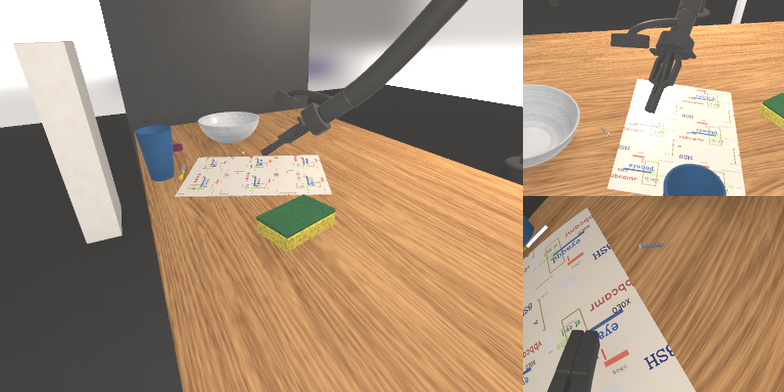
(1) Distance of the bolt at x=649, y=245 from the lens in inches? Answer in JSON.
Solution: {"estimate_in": 5.8}
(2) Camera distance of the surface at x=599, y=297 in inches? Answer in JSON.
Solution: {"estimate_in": 5.7}
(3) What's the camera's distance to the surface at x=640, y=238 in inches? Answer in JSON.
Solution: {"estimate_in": 6.2}
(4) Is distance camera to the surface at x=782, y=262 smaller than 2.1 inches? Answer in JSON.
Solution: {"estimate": false}
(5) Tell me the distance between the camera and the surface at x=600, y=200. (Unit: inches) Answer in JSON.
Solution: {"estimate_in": 7.9}
